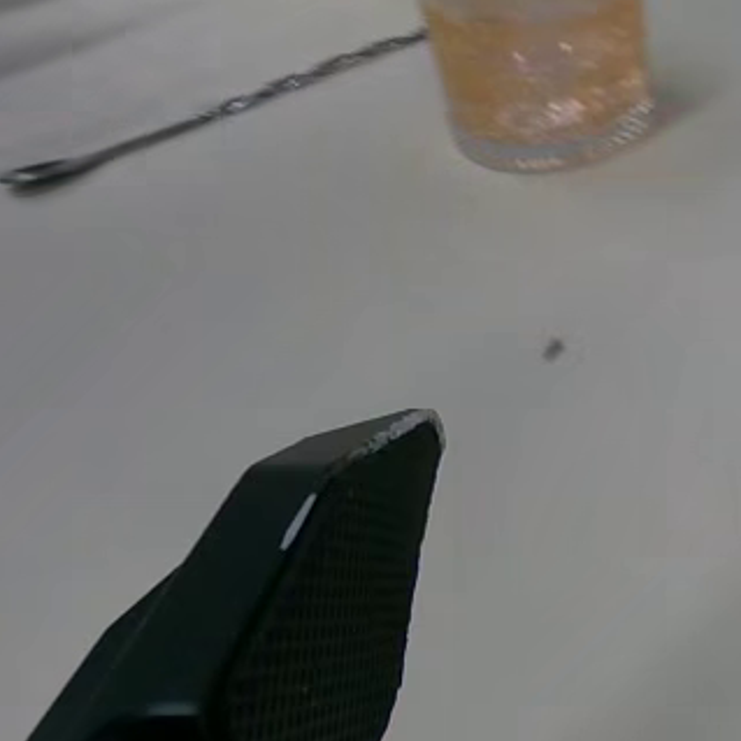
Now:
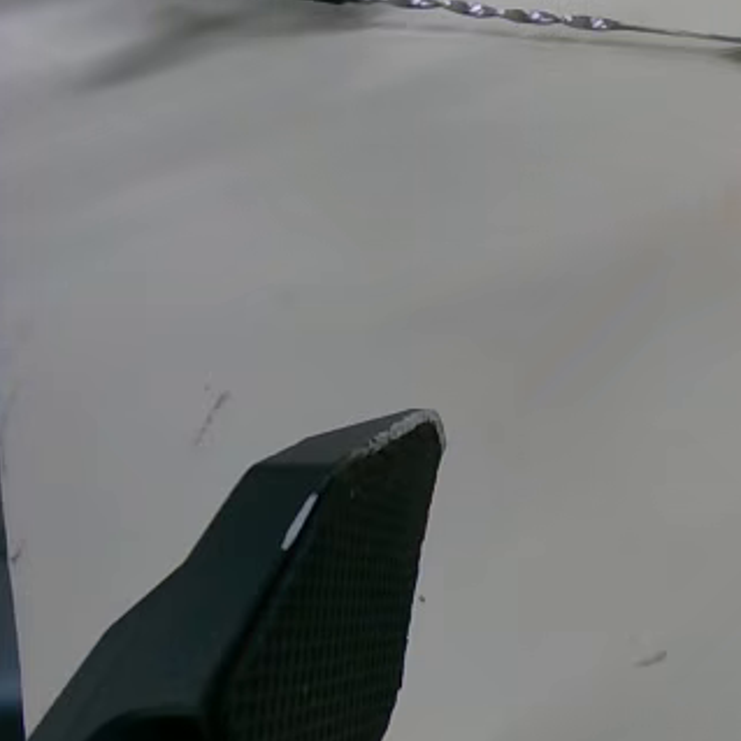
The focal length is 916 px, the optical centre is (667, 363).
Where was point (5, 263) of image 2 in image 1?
out of view
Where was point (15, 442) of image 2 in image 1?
out of view
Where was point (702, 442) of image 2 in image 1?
[393, 345]
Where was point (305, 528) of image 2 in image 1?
on the gripper
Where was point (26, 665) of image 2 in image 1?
out of view
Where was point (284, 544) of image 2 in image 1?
on the gripper
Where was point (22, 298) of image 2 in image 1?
out of view
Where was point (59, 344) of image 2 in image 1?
out of view
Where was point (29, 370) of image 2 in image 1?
out of view
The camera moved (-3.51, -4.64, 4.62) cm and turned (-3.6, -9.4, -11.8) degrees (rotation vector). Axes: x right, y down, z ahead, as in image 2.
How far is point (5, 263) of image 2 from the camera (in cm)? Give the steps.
Match in image 1: out of view, so can't triangulate
Depth ≈ 23.8 cm
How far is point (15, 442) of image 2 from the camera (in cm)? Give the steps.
Match in image 1: out of view, so can't triangulate
Depth ≈ 19.8 cm
